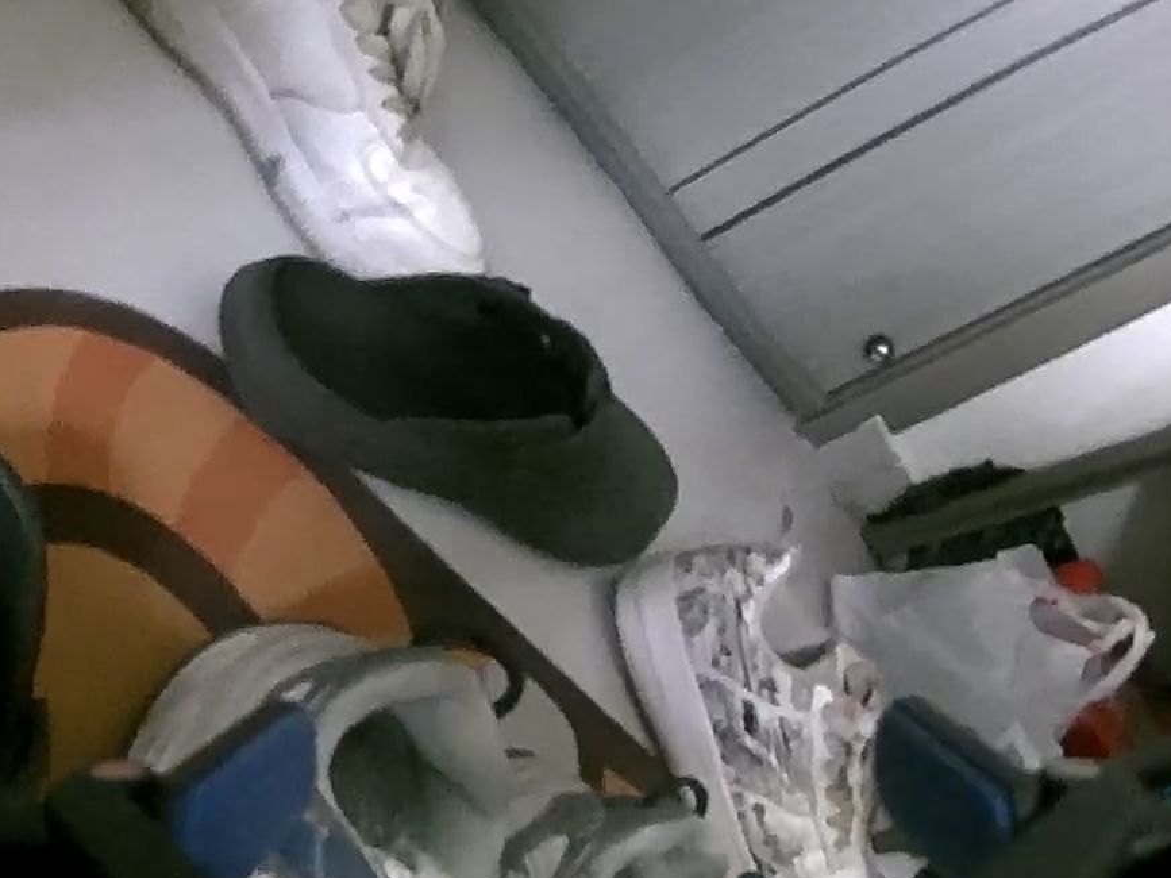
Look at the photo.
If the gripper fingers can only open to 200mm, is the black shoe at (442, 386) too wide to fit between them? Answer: No
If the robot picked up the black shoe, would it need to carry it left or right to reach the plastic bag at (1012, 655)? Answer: Right
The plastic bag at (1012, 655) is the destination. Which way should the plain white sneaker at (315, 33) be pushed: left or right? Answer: Right
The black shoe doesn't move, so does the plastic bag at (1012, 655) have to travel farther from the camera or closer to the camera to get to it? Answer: Closer
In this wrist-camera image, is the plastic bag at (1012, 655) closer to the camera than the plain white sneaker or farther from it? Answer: Farther
